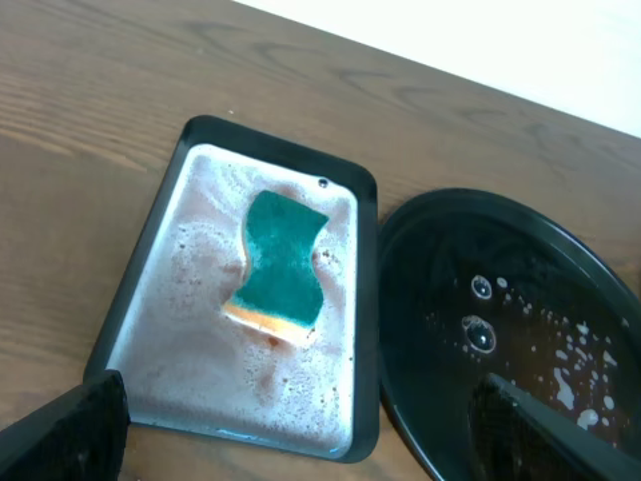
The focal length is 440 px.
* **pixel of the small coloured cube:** small coloured cube not visible
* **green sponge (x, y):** x=285, y=258
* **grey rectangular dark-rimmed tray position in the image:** x=156, y=349
